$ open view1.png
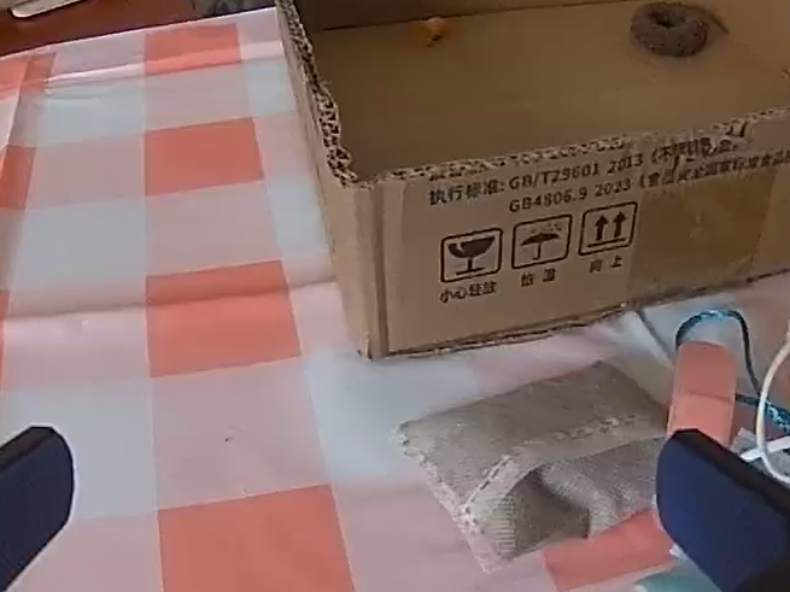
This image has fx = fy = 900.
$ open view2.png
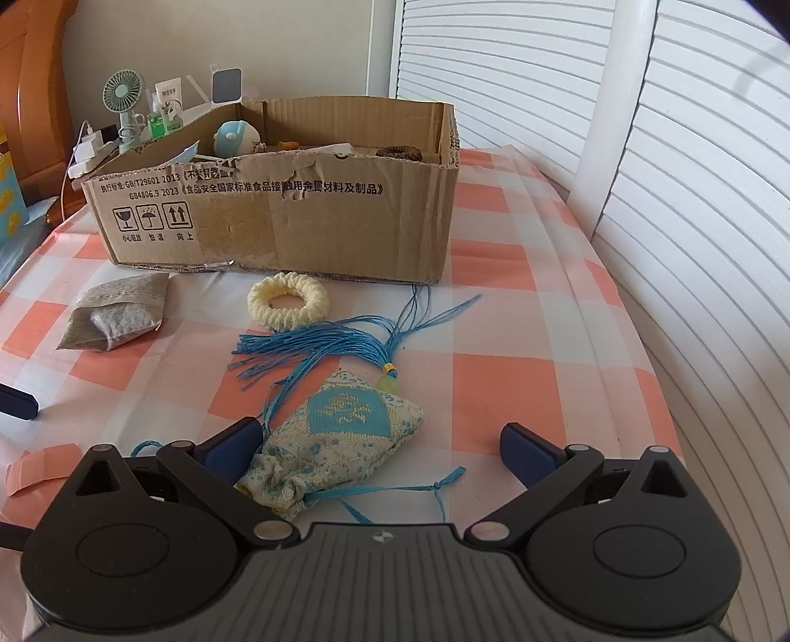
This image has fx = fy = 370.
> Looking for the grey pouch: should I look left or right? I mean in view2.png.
left
